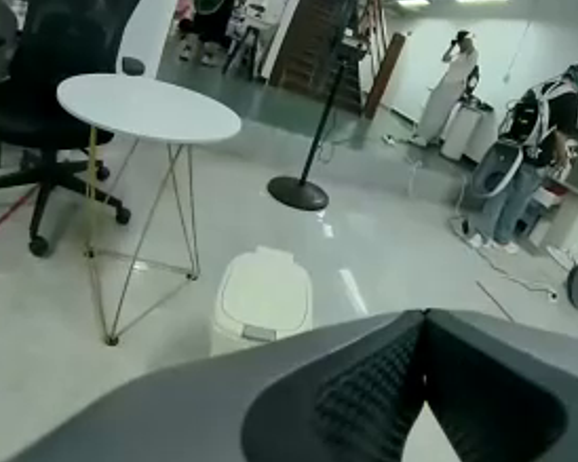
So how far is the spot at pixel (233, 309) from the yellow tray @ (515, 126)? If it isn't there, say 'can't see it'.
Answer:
can't see it
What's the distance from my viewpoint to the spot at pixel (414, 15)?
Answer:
5.25 m
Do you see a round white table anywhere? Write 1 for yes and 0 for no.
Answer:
1
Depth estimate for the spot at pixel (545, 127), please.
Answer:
1.52 m
